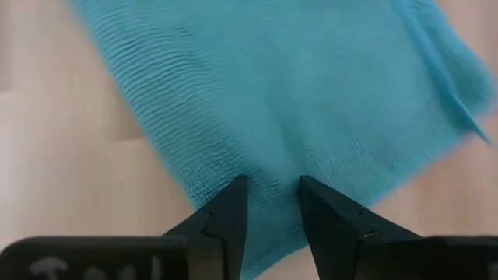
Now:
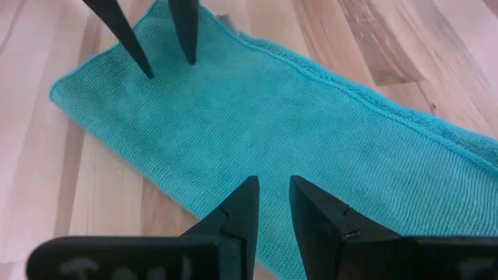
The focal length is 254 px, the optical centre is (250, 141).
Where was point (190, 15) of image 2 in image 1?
out of view
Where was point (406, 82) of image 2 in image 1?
out of view
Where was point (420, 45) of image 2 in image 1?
out of view
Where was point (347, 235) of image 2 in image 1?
on the gripper
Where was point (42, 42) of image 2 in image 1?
out of view
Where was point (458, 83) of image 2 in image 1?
out of view
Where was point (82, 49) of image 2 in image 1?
out of view
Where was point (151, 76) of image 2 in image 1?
moved
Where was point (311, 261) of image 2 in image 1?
on the gripper
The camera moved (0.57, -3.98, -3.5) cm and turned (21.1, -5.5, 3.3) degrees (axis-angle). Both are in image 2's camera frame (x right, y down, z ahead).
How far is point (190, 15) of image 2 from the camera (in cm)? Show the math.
Match in image 1: out of view, so can't triangulate
Depth: about 17.7 cm
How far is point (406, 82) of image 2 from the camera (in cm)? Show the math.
Match in image 1: out of view, so can't triangulate
Depth: about 19.5 cm
